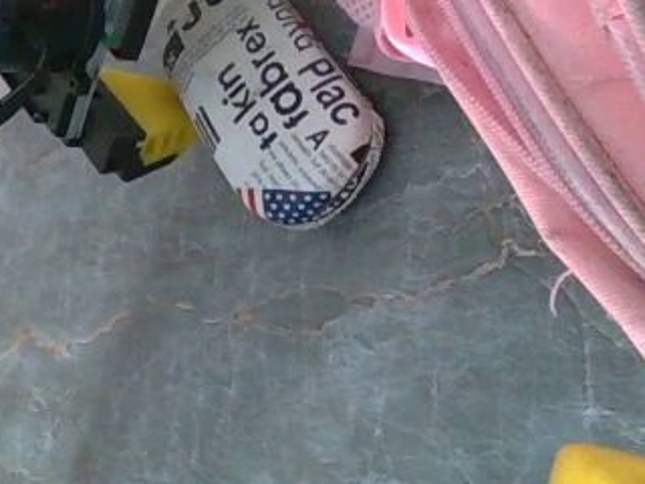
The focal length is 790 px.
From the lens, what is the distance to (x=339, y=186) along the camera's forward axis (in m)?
0.278

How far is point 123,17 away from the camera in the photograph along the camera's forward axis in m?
0.268

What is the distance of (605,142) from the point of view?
15.7 centimetres

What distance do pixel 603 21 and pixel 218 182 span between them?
24.5 cm

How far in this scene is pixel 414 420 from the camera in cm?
26.5

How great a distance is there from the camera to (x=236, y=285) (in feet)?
1.114

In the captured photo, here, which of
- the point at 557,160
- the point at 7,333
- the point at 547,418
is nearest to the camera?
the point at 557,160

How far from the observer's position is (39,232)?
0.486 m

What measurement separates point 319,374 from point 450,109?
0.107 metres

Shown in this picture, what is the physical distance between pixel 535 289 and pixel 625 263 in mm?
87

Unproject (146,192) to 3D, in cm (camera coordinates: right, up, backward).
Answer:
(-9.3, 2.6, -40.6)

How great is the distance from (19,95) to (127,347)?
0.159 meters

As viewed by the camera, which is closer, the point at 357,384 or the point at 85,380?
the point at 357,384

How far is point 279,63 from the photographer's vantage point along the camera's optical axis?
0.296 m

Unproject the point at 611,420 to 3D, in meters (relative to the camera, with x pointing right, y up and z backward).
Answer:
(0.076, -0.047, -0.222)

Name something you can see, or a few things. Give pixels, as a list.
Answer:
- bag (631, 93)

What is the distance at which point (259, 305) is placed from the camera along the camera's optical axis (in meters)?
0.328

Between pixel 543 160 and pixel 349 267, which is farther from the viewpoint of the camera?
pixel 349 267
